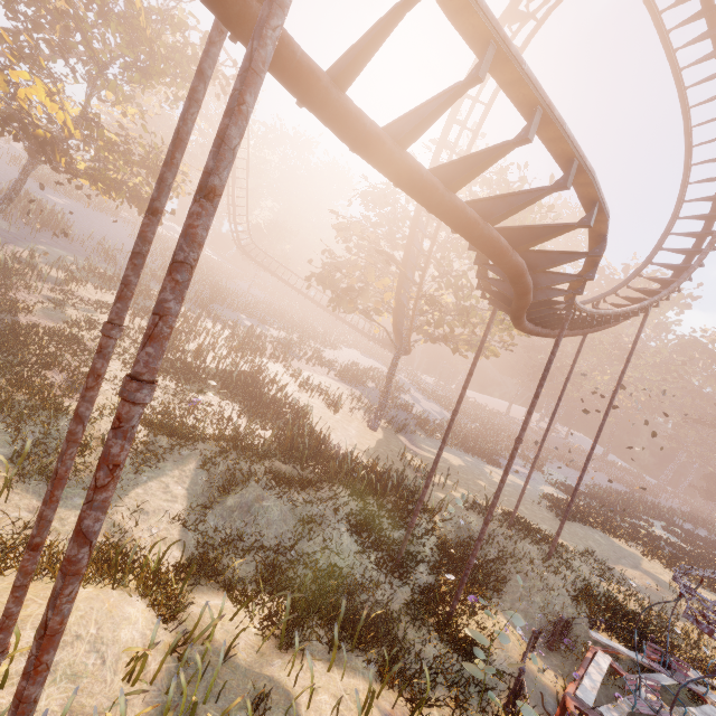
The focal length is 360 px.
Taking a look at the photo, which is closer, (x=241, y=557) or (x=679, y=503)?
(x=241, y=557)

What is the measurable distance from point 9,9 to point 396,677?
92.5ft

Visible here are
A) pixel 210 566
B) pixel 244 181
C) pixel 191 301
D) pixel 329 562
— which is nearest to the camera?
pixel 210 566

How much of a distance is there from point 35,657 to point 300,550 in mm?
9467

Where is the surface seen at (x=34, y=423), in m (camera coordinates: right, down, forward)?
(-9.07, 1.83, 10.02)

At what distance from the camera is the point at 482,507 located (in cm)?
1914

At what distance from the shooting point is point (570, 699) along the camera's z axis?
7949mm

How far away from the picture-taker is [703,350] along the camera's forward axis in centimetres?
6391

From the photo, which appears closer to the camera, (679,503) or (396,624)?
(396,624)

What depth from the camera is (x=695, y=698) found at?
1062 cm

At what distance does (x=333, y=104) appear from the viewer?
3570 mm

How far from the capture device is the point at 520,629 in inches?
436

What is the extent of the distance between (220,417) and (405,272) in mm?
11962

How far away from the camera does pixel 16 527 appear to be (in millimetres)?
8023

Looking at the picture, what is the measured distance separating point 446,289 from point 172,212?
15259 millimetres

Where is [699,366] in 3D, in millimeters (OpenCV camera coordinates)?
(65217, 1601, 68312)

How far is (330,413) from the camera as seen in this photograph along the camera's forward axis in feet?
79.8

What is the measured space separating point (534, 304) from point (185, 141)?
794cm

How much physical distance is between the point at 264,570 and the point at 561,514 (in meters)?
19.4

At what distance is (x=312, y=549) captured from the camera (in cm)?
1111

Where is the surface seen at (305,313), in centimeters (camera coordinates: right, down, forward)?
(-961, -816, 6612)

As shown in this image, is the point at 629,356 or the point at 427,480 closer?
the point at 427,480

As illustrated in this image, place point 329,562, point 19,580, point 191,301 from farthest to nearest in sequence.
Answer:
point 191,301 → point 329,562 → point 19,580
